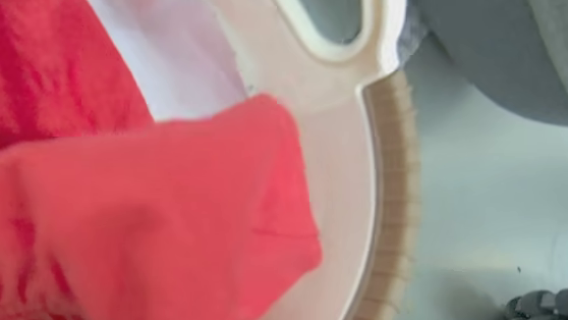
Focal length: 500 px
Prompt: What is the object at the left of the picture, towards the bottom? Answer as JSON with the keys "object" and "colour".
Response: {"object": "cloth", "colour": "red"}

Prompt: Tell me the distance between the point @ (156, 50) and point (479, 156). (Unit: centimetres) Answer in JSON.
Response: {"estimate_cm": 38}

Prompt: Give an estimate of the distance between point (116, 4) and point (10, 112). (Unit: centimetres) Answer in JSON.
Response: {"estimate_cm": 6}

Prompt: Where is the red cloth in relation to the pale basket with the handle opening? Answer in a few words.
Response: In the basket, partly over its side

Prompt: Is the point @ (156, 50) nearer to the point the photo was taken from than point (479, 156)? Answer in JSON.
Response: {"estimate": true}

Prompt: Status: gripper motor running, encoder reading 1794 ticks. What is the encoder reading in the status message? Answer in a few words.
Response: 1794 ticks

Prompt: Give me the direct distance from point (177, 67) to point (433, 131). (Unit: centimetres) Answer in JSON.
Response: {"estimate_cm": 32}

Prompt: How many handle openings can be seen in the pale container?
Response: There is one handle opening in view.

